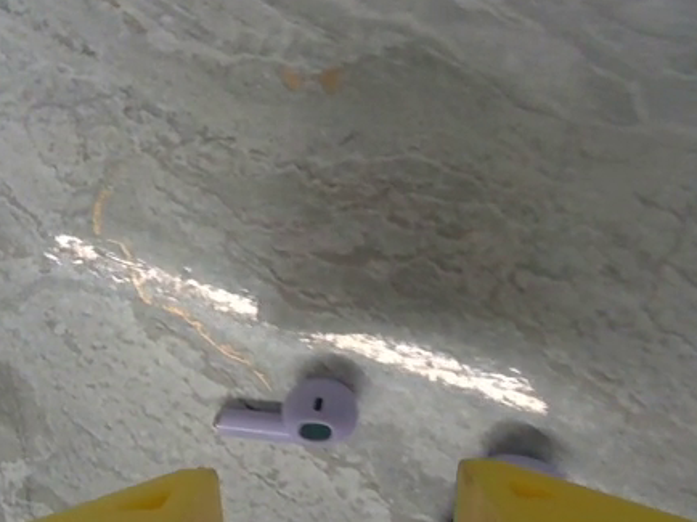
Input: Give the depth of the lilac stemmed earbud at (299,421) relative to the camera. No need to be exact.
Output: Depth: 123 mm.
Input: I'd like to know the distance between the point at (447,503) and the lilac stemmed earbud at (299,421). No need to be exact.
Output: About 44 mm, straight-line.
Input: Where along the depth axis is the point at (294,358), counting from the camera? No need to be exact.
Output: The point at (294,358) sits about 136 mm away.
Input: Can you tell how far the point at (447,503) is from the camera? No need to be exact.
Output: Looks like 143 mm.
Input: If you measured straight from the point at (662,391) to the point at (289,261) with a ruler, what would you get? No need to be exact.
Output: I get 81 mm.
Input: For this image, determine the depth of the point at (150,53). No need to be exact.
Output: That's 119 mm.
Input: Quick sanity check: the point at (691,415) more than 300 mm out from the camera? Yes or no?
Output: no
